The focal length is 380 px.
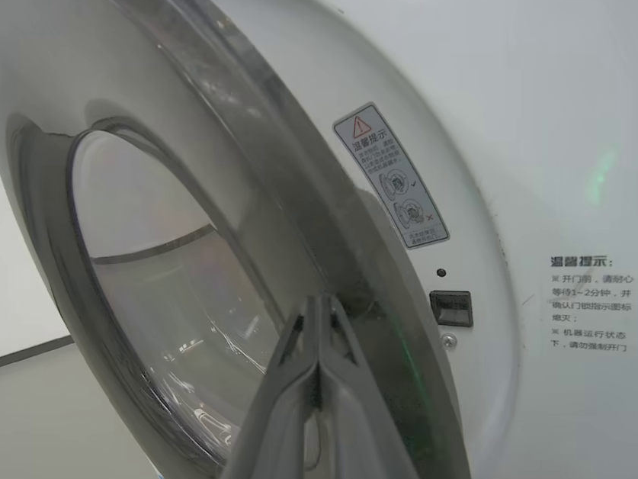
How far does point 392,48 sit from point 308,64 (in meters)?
0.054

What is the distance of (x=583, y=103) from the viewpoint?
0.518 ft

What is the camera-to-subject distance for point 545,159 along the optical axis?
174 millimetres

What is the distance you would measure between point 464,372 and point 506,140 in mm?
154

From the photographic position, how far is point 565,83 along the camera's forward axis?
0.159 m

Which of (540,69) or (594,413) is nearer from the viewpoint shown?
(540,69)

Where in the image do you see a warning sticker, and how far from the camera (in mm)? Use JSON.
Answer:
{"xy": [390, 178], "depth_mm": 232}

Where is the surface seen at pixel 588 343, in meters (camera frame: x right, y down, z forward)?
(0.137, 0.053, 0.189)

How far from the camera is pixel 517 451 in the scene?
23.8cm

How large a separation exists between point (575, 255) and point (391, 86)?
4.93 inches

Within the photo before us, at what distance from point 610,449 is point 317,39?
286mm

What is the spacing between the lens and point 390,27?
19.6 centimetres

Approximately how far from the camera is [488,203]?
0.671ft

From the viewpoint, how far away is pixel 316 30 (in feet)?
0.725

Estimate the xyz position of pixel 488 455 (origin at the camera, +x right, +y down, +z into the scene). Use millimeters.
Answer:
(120, 153, 253)

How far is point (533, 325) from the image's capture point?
21.1 centimetres

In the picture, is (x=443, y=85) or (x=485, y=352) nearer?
(x=443, y=85)

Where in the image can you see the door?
(274,163)
